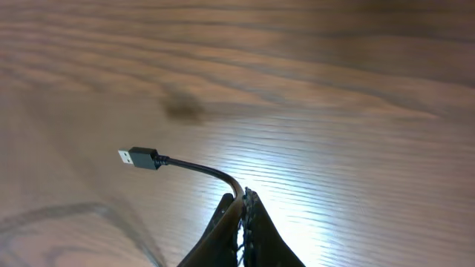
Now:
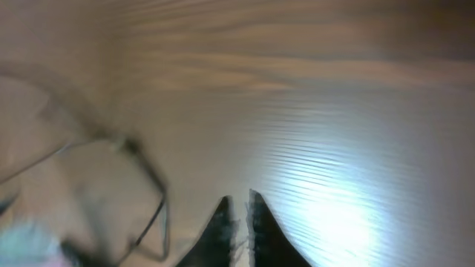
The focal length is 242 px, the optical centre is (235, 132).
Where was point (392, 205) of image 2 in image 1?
out of view
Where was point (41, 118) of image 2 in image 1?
out of view
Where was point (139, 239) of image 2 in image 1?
out of view
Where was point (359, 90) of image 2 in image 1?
out of view
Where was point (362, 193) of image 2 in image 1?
out of view
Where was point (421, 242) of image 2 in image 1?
out of view
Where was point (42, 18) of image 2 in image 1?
out of view
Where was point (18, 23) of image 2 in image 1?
out of view
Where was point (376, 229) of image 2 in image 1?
out of view
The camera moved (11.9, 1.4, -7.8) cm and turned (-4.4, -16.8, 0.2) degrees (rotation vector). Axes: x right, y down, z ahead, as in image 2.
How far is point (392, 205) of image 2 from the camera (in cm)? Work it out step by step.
Match in image 1: out of view, so can't triangulate
Depth ≈ 17.0 cm
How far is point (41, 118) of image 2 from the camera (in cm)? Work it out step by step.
Match in image 1: out of view, so can't triangulate
Depth ≈ 54.6 cm
